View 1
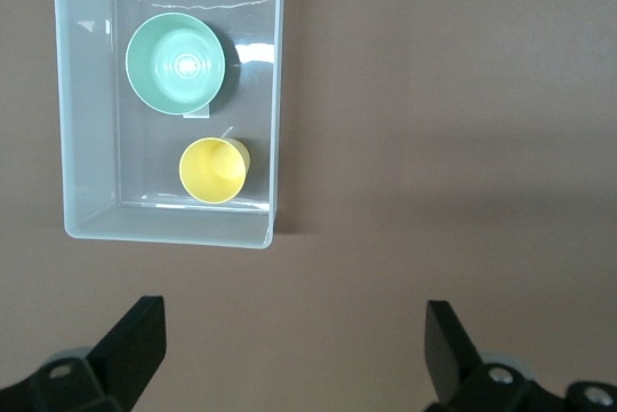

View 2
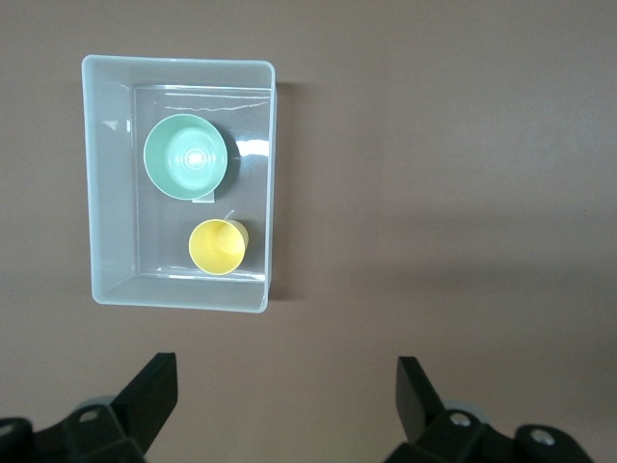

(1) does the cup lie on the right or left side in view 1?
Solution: left
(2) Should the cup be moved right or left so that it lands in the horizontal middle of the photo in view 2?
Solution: right
